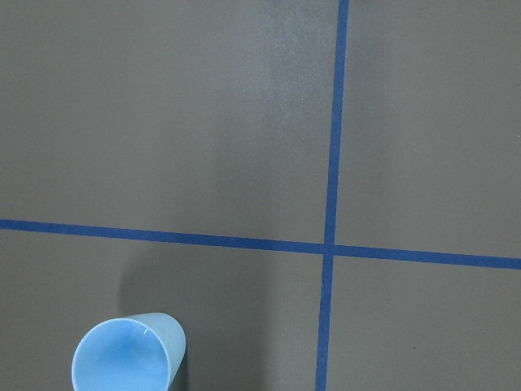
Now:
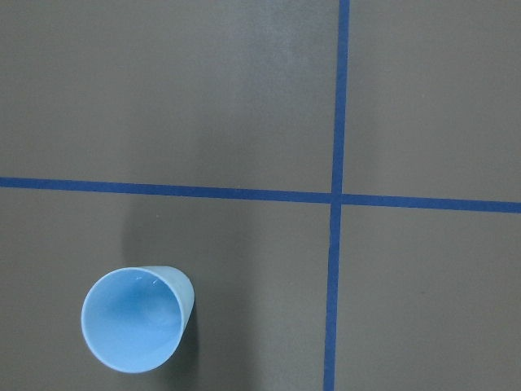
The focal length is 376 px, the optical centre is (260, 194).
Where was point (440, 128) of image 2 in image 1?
[432, 183]
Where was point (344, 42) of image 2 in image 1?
[339, 98]
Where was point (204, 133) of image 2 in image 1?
[202, 182]
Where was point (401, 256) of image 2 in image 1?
[393, 309]
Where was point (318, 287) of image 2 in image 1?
[310, 337]
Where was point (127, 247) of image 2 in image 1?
[123, 291]
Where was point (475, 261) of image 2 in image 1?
[468, 316]
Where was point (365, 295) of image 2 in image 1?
[357, 347]
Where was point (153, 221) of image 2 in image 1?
[150, 266]
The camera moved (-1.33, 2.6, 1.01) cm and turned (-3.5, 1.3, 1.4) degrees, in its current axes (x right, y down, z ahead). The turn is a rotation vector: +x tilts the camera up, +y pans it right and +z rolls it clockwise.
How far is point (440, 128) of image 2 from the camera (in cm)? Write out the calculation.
In image 1: (432, 183)
Lens distortion: small
Without the rotation = (432, 183) rotated by (3.5, -1.3, -1.4) degrees = (422, 156)
Shift in y = 156 - 128 = 28 px
Pixels from centre = 156 - 194 = -38 px
Depth = (focal length * move down - pixels from centre * move ahead) / shift = (376 * 2.6 - (-38) * 1.01) / 28 = (977.6 - (-38.38)) / 28 = 1015.98 / 28 = 36.3 cm
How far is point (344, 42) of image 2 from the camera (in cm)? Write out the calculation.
In image 1: (339, 98)
Lens distortion: small
Without the rotation = (339, 98) rotated by (3.5, -1.3, -1.4) degrees = (329, 72)
Shift in y = 72 - 42 = 30 px
Pixels from centre = 72 - 194 = -122 px
Depth = (focal length * move down - pixels from centre * move ahead) / shift = (376 * 2.6 - (-122) * 1.01) / 30 = (977.6 - (-123.22)) / 30 = 1100.82 / 30 = 36.7 cm
